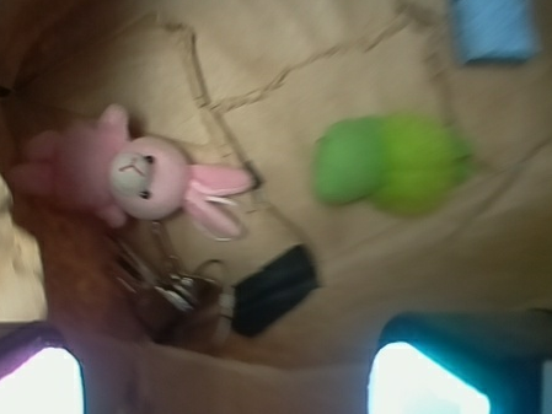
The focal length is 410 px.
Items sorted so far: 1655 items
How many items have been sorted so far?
So far, 1655 items have been sorted.
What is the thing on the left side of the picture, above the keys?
A pink toy bunny.
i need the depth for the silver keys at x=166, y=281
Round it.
20 centimetres
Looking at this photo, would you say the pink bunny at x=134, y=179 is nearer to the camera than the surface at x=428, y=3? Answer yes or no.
yes
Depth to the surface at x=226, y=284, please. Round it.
21 centimetres
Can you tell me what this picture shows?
A blurry view of a pink toy bunny, a rounded green object, some keys with a black piece attached, and part of a blue object on a creased brown surface, with two bright glowing shapes at the bottom edge.
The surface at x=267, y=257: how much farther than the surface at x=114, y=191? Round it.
4 centimetres
